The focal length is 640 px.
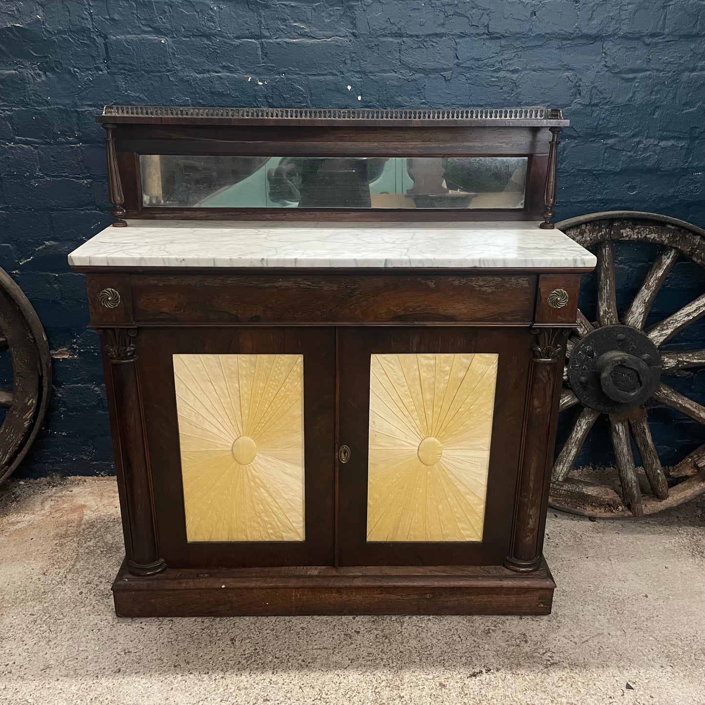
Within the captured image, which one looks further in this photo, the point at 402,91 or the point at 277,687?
the point at 402,91

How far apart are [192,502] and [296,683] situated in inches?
21.4

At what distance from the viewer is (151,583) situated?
1.81 metres

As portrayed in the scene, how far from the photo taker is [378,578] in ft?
6.02

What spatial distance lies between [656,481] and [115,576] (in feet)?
6.06

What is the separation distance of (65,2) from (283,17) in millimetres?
686

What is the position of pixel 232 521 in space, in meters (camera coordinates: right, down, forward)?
(-0.34, 0.47, 1.80)

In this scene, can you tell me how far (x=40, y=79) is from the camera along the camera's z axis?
6.81 feet

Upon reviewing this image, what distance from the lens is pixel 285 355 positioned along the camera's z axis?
1656 millimetres

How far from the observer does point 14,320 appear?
2.24m

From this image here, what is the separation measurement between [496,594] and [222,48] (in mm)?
1877

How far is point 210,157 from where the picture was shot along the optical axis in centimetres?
192

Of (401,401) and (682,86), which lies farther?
(682,86)

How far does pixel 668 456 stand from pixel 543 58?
1.55m

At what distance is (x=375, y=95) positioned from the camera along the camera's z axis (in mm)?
2109

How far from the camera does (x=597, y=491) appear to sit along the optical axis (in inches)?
91.3

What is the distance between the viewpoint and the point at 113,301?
1.56 metres

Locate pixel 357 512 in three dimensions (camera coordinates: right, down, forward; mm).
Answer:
(14, 448, 1802)

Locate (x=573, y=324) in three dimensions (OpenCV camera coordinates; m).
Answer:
(0.55, -0.07, 1.60)

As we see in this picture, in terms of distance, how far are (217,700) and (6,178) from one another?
5.81 feet

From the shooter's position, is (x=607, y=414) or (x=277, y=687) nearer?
(x=277, y=687)
